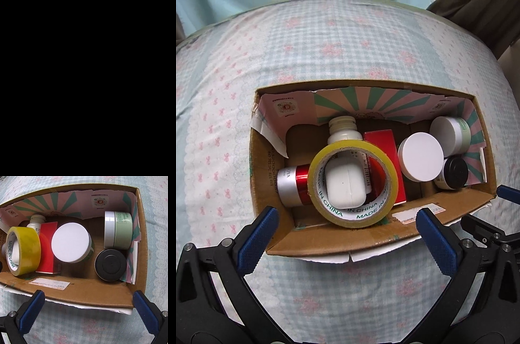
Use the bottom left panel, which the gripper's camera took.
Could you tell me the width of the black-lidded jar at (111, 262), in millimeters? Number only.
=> 52
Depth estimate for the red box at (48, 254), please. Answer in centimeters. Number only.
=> 18.7
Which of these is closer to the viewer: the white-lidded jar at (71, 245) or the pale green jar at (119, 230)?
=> pale green jar
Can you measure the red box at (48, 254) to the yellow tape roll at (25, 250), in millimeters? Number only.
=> 48
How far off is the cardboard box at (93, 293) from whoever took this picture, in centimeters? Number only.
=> 13.5
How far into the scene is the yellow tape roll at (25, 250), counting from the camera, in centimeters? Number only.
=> 14.8
